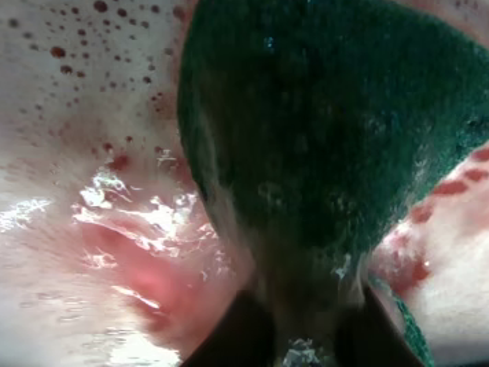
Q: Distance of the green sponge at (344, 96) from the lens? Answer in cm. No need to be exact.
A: approximately 7 centimetres
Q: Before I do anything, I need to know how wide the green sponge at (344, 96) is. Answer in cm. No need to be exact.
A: approximately 5 centimetres
